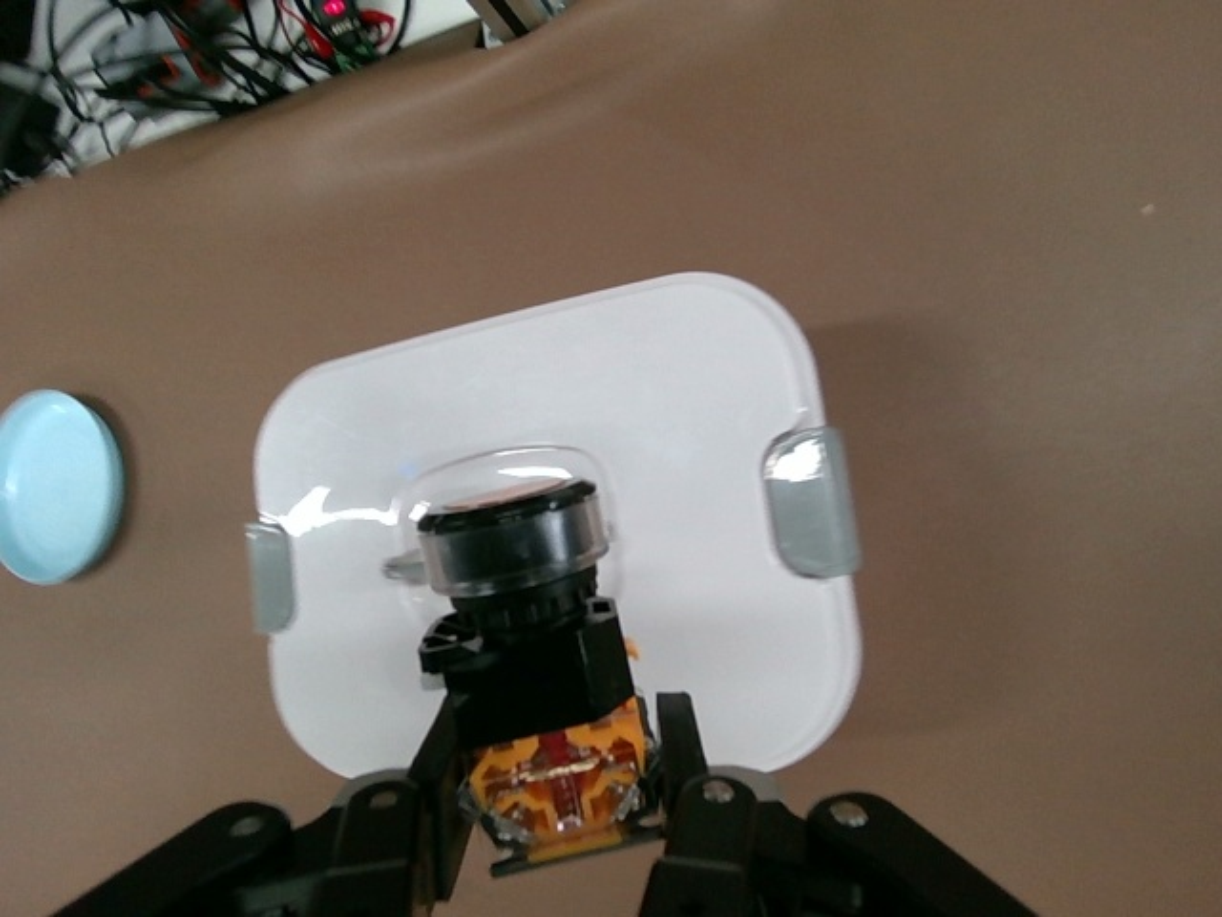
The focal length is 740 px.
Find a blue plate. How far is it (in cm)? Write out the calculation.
Location: (56, 484)
Endpoints: (63, 392), (63, 581)
Apparent size = 581 - 392 = 189 px
Real size ≈ 17.9 cm
Depth = focal length * real size / apparent size = 740 * 17.9 / 189 = 70.1 cm
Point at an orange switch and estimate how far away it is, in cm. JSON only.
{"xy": [518, 545], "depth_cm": 12.7}
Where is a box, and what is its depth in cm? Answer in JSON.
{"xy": [669, 383], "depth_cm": 35.0}
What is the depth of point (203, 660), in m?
0.65
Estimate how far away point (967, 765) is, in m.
0.44
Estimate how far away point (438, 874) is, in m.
0.12
